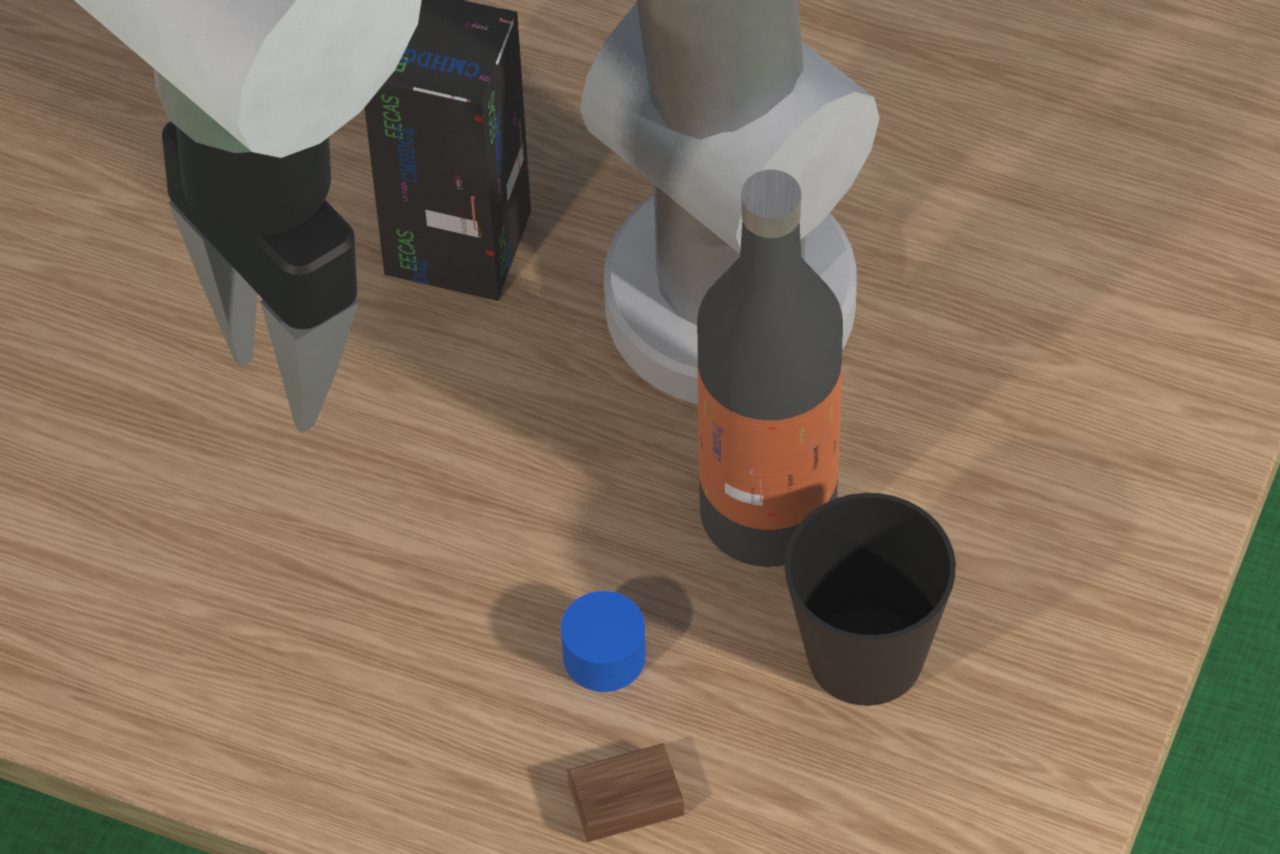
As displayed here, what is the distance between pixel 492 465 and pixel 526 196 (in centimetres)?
16.9

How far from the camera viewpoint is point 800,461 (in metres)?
2.392

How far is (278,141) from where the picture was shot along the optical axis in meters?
1.966

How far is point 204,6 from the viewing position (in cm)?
192.1

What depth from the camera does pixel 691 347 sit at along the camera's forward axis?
251.5 cm

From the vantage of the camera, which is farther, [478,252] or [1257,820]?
[1257,820]

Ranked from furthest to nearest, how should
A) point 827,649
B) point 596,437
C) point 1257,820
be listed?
1. point 1257,820
2. point 596,437
3. point 827,649

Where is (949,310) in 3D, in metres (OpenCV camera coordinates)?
(0.176, -0.066, 2.567)

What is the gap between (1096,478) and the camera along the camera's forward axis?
8.218ft

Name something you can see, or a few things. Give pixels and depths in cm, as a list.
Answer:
- cylinder (603,641): 241.9 cm
- block (625,792): 238.3 cm

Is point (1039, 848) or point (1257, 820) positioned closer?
point (1039, 848)

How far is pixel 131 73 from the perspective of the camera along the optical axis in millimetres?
2668

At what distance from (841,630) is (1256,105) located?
48.8 cm

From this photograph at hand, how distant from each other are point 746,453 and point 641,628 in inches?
4.59

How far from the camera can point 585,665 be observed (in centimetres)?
241.7

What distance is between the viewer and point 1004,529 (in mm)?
2488

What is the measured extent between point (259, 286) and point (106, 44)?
613 mm

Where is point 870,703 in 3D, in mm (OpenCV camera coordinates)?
(124, 149, 2427)
